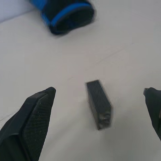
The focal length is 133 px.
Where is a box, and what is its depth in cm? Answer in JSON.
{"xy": [98, 103], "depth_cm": 15.5}
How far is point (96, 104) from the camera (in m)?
0.15
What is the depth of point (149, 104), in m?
0.09
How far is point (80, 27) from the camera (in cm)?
35.9
